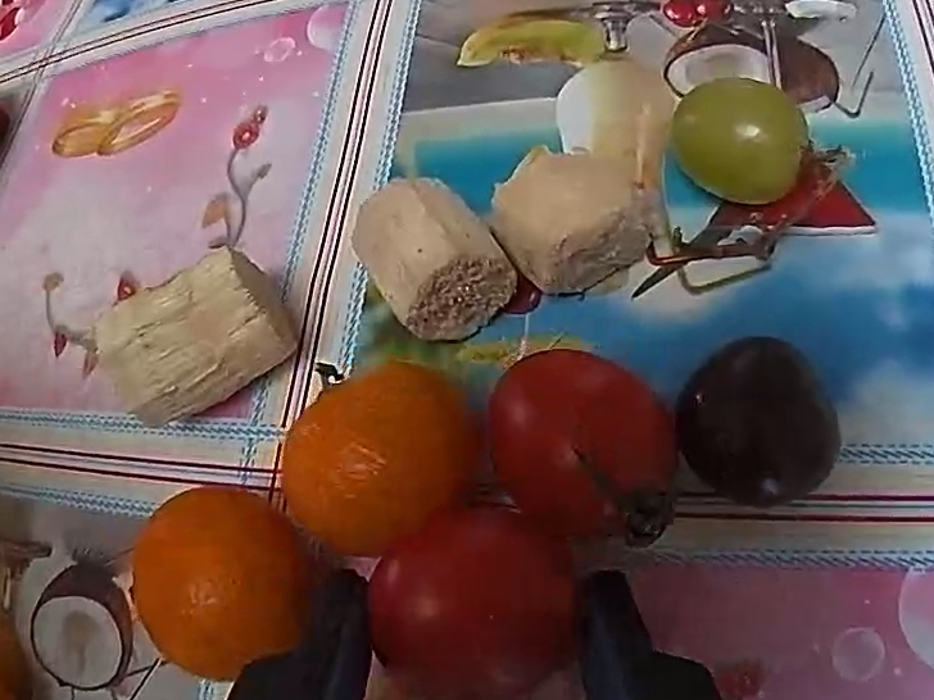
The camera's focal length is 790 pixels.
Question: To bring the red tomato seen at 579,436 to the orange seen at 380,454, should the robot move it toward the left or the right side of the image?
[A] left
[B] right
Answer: A

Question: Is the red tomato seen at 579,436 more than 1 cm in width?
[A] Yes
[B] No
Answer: A

